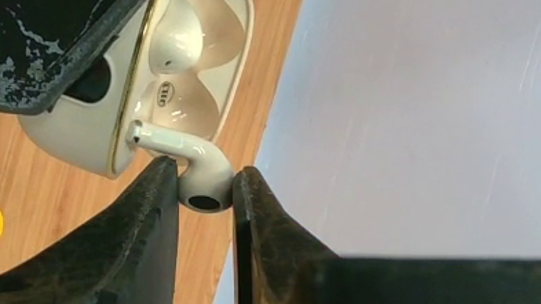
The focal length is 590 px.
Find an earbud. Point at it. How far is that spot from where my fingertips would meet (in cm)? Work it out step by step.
Where the fingertips would meet: pixel (204, 174), depth ≈ 14.9 cm
Earbud: pixel (175, 43), depth ≈ 12.7 cm
Forward = object depth - fingertip depth = 12.7 - 14.9 = -2.2 cm
Right of the fingertips ≈ -0.5 cm
Down from the fingertips ≈ -3.1 cm
Distance = √(forward² + right² + down²) = √((-2.2)² + (-0.5)² + (-3.1)²) = 3.8 cm
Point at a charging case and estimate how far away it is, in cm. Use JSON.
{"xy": [123, 92], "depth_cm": 12.6}
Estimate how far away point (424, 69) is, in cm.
60.1
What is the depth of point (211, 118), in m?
0.153
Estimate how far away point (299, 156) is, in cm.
65.9
